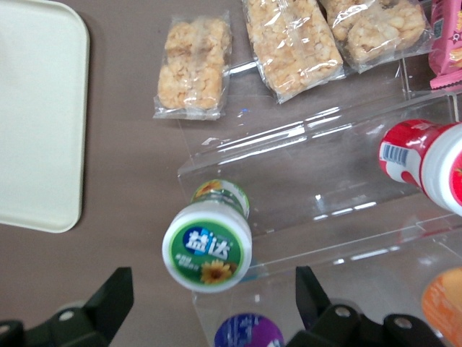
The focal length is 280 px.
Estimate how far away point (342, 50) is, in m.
0.261
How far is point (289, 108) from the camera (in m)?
0.308
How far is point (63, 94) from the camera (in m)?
0.322
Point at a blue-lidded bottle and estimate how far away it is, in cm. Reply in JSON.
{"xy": [247, 332], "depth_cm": 18.1}
